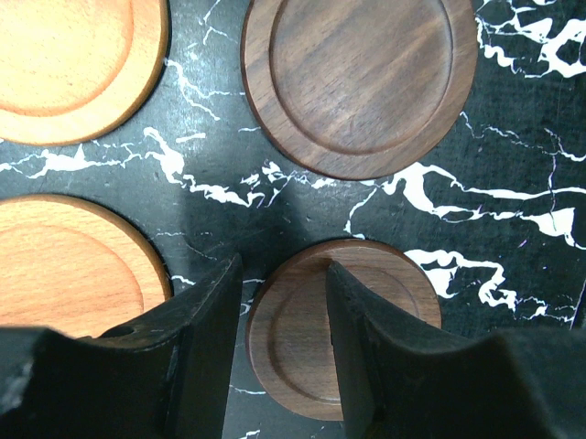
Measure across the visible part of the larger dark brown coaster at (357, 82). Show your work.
Actual span ≈ 8.6 cm
Opposite edges: (245, 90), (470, 90)
Span in the image = 470 - 245 = 225 px
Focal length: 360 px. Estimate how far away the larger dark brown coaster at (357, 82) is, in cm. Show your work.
Depth = focal length * actual span / span in the image = 360 * 8.6 / 225 = 13.8 cm
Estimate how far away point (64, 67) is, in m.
0.12
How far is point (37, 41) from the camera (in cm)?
11.9
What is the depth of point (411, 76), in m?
0.14
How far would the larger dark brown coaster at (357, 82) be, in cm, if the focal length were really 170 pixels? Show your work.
Depth = focal length * actual span / span in the image = 170 * 8.6 / 225 = 6.5 cm
